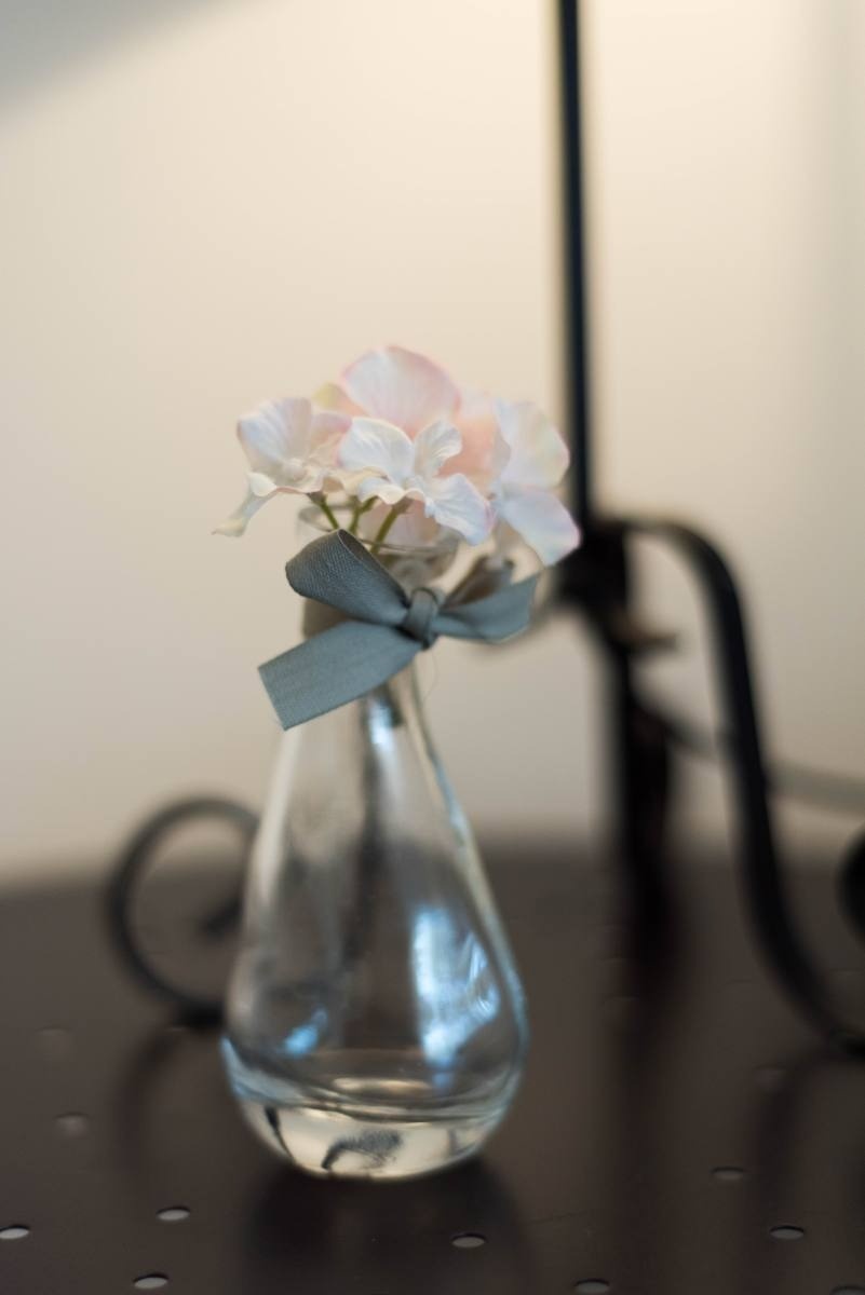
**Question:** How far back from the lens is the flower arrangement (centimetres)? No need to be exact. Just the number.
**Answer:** 41

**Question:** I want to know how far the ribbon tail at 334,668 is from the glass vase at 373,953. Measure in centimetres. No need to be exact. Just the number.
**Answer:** 6

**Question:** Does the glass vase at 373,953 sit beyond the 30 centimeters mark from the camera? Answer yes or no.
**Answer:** Yes.

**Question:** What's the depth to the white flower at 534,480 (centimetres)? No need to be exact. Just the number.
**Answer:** 43

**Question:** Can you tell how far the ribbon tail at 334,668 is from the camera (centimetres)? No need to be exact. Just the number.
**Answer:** 42

